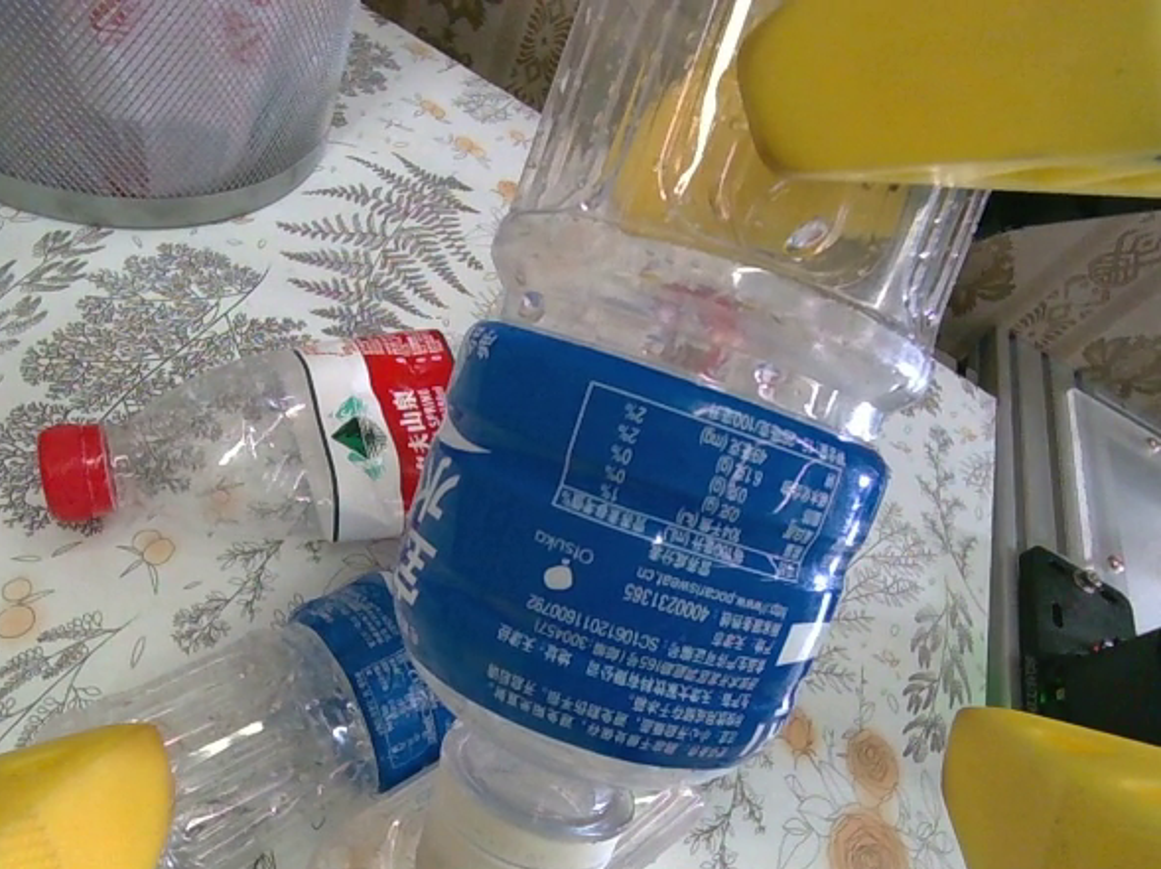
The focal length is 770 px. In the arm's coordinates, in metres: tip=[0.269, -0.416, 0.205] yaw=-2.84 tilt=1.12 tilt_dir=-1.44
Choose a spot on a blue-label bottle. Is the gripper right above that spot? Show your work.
Blue-label bottle: at (649, 572)
Where the gripper would land: (551, 755)
Error right in the picture ≈ 0.005 m
Error up in the picture ≈ 0.015 m
Picture right, in the arm's axes = (cos(yaw), sin(yaw)) = (cos(-2.84), sin(-2.84)) = (-0.955, -0.297)
Picture up, in the arm's axes = (-sin(yaw), cos(yaw)) = (0.297, -0.955)
Move = error right · picture right + error up · picture up = 0.005 · (-0.955, -0.297) + 0.015 · (0.297, -0.955) = (0.000, -0.016) m
Goal = tip + move = (0.269, -0.416) + (0.000, -0.016) = (0.269, -0.432) m
Distance to move = √(0.000² + (-0.016)²) = 0.016 m
Lined up (within 0.02 m)? 0.016 < 0.02, so yes
